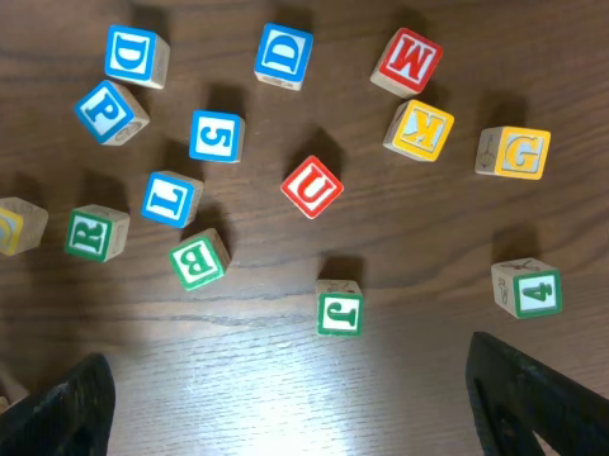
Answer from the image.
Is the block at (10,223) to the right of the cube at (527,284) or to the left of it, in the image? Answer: Left.
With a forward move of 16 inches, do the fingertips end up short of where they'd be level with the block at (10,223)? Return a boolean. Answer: False
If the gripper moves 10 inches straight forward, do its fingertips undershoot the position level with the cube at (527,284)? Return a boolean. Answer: False
